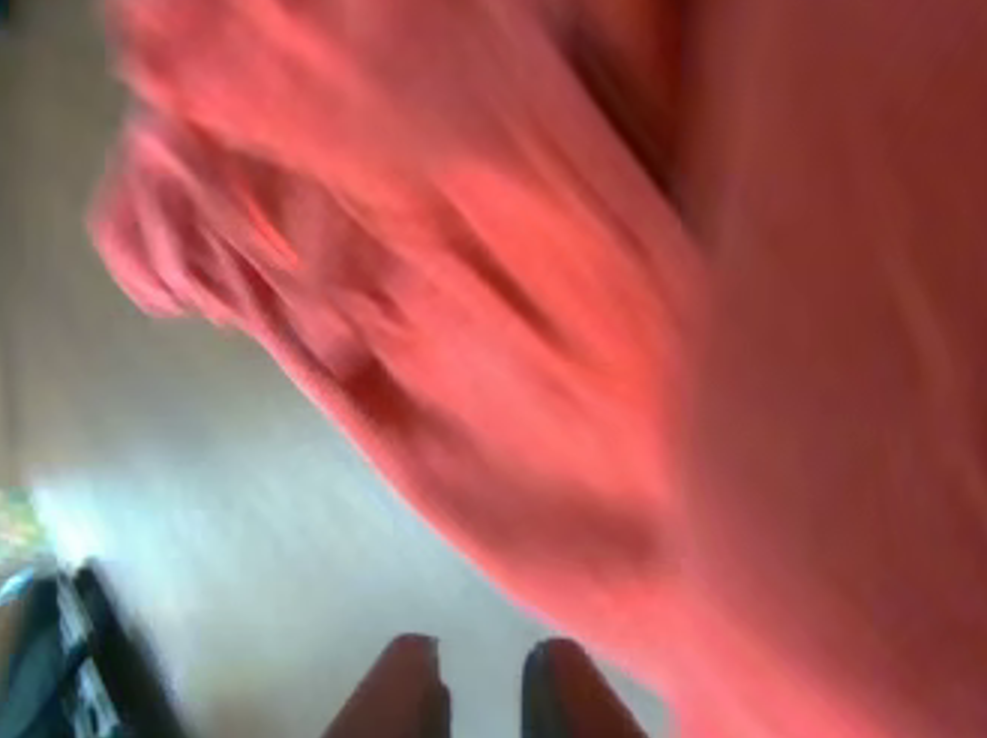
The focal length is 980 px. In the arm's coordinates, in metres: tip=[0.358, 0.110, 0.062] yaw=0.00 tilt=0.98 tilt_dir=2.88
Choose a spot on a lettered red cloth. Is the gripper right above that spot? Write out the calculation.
Lettered red cloth: pixel (793, 163)
Spot straight below the gripper: (782, 567)
Gap right in the image ≈ -0.005 m
Gap up in the image ≈ 0.050 m
Image right, in the arm's axes = (cos(yaw), sin(yaw)) = (cos(0.00), sin(0.00)) = (1.000, 0.000)
Image up, in the arm's axes = (-sin(yaw), cos(yaw)) = (0.000, 1.000)
Move = gap right · image right + gap up · image up = -0.005 · (1.000, 0.000) + 0.050 · (0.000, 1.000) = (-0.005, 0.050) m
Goal = tip + move = (0.358, 0.110) + (-0.005, 0.050) = (0.353, 0.160) m
Distance to move = √((-0.005)² + 0.050²) = 0.050 m
Lined up (within 0.02 m)? 0.050 ≥ 0.02, so no
